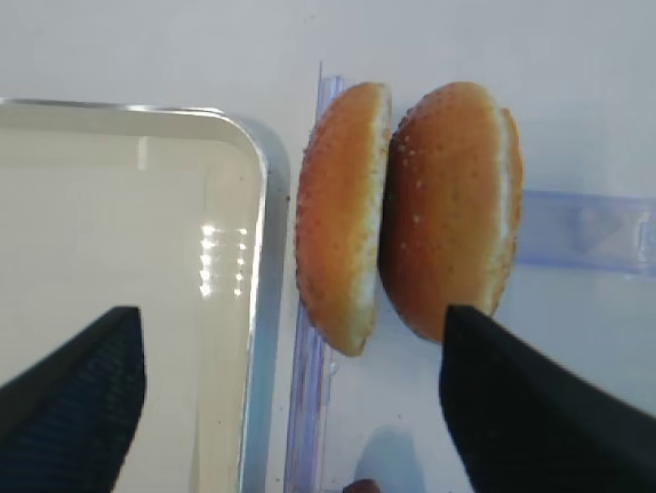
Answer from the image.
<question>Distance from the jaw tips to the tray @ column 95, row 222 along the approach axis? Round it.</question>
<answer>15cm</answer>
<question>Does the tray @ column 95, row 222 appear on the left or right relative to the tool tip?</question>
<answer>Left</answer>
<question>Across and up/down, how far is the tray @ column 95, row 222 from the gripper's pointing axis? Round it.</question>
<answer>10cm left; 3cm down</answer>
